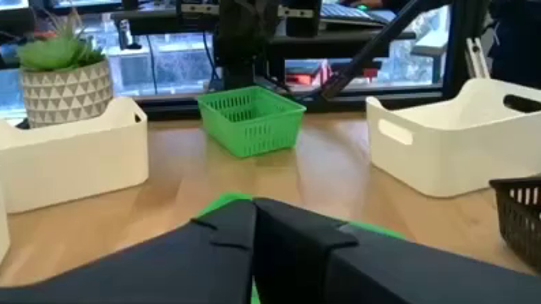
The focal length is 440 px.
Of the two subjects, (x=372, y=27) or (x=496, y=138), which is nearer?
(x=496, y=138)

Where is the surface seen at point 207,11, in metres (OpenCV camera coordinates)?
(-0.085, -0.187, 0.580)

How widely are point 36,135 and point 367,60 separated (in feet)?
1.752

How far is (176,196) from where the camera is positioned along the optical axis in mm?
505

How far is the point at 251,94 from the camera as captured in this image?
724 mm

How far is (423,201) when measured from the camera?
49.4 cm

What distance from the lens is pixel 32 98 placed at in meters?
0.583

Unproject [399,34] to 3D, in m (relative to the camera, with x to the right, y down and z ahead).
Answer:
(0.210, -0.194, 0.756)

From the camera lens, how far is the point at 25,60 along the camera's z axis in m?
0.573

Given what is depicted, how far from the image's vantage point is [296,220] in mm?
86

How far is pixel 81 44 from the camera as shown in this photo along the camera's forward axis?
0.612 metres

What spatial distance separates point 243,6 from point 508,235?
370mm

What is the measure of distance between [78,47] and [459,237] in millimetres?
536

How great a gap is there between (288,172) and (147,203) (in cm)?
17.8

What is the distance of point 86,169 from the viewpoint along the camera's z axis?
486mm

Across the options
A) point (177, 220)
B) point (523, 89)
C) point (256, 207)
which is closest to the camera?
point (256, 207)

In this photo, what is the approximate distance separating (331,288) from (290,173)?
494 millimetres

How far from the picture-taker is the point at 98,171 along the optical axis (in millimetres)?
494

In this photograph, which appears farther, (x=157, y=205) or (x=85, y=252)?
(x=157, y=205)

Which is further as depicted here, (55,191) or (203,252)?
(55,191)

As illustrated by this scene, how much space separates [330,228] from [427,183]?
44.4 cm

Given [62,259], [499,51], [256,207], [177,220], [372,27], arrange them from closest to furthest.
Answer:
1. [256,207]
2. [62,259]
3. [177,220]
4. [499,51]
5. [372,27]

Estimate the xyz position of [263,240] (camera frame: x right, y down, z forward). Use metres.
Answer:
(-0.002, 0.018, 0.090)
